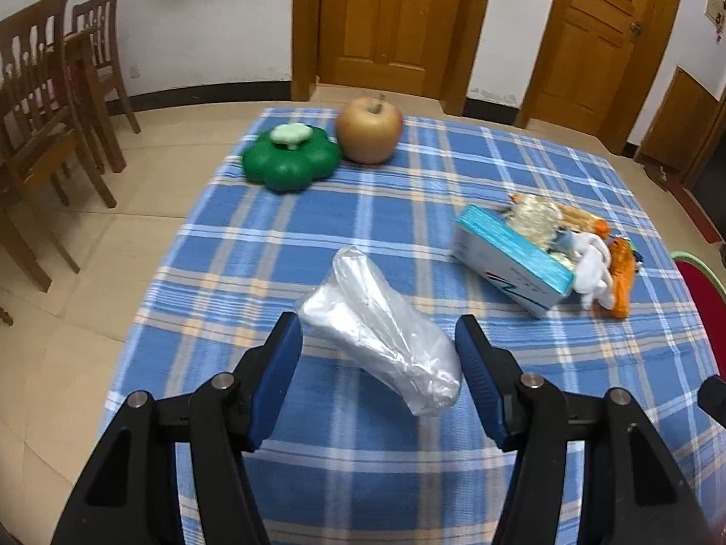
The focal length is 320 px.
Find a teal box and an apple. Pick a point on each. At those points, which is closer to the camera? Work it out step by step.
Teal box: at (514, 266), depth ≈ 19.0 cm
Apple: at (369, 130), depth ≈ 28.0 cm
Comparison: 19.0 < 28.0
Answer: teal box
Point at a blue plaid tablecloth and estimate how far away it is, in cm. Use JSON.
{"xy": [386, 228], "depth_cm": 25.6}
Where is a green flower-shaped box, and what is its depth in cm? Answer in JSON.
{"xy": [291, 156], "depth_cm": 26.9}
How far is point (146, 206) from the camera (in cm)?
100.6
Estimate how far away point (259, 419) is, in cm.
6.7
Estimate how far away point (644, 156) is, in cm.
179.5
